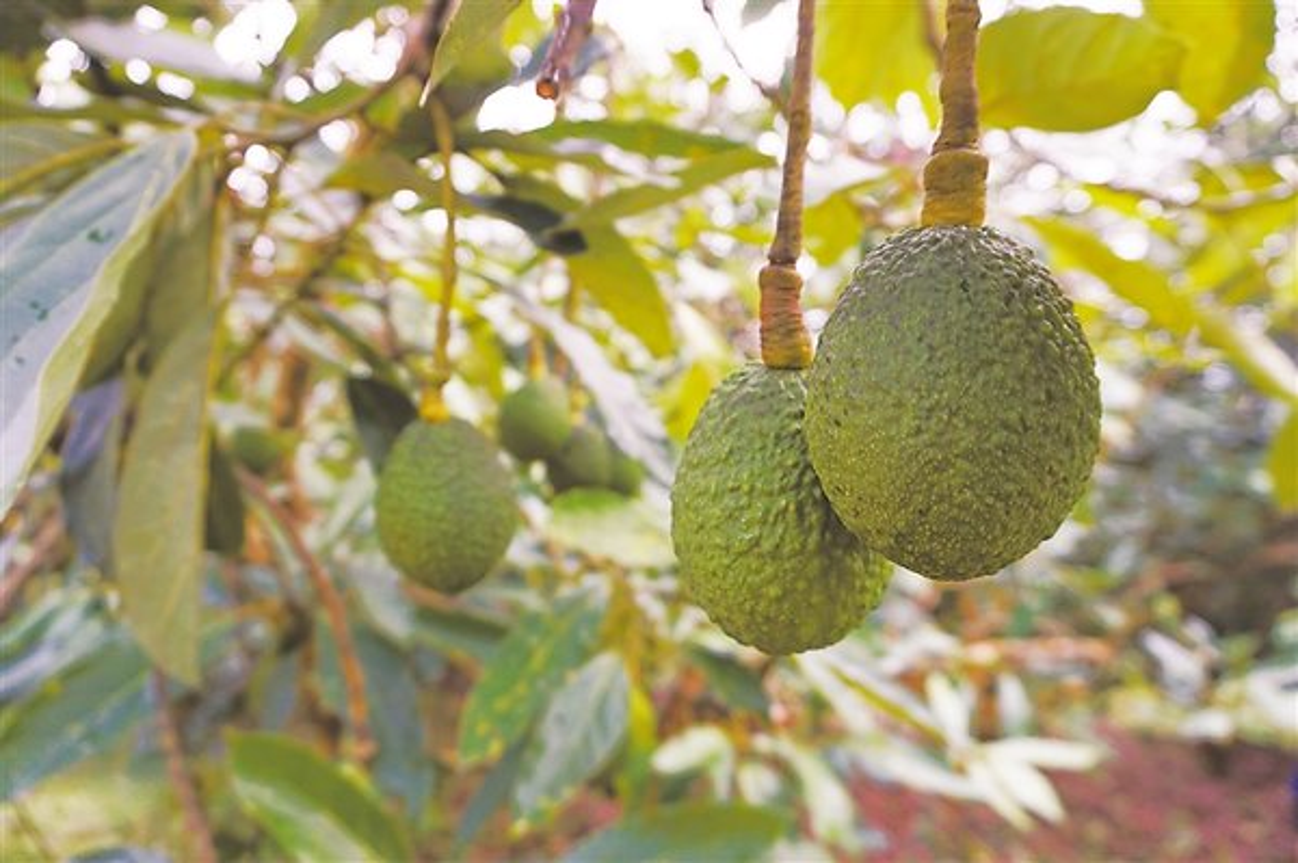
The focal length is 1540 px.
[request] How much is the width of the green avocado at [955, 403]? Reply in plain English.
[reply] To grasp the green avocado at [955, 403], the gripper must open about 0.074 m.
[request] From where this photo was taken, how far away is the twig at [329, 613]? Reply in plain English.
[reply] The distance between the lens and the twig at [329, 613] is 0.742 m.
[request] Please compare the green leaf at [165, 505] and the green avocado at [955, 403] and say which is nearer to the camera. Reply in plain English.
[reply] When the green leaf at [165, 505] and the green avocado at [955, 403] are compared by distance to the camera, the closer is the green avocado.
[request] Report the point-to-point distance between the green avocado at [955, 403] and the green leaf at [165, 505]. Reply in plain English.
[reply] A string stretched from the green avocado at [955, 403] to the green leaf at [165, 505] would measure 0.299 m.
